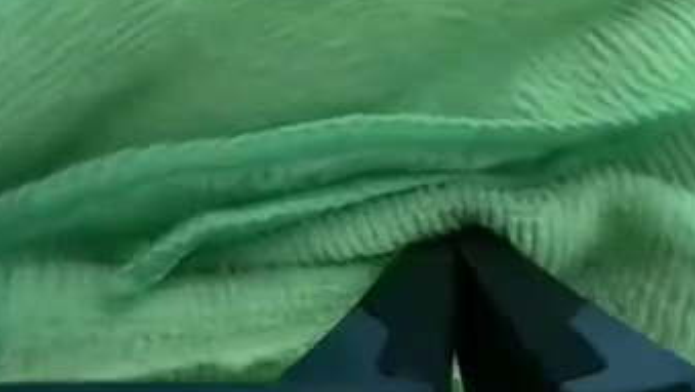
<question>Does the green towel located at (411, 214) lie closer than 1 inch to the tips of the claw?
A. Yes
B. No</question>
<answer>A.</answer>
